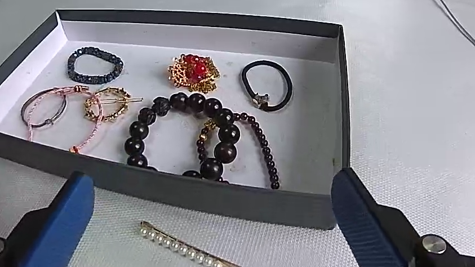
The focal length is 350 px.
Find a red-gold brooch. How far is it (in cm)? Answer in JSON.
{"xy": [193, 72], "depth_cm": 28.3}
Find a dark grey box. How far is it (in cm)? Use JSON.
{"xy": [213, 194], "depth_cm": 18.4}
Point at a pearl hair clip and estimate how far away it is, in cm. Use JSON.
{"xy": [190, 247], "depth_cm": 18.6}
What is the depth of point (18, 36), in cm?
39.8
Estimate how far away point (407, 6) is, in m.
0.371
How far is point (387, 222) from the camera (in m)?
0.074
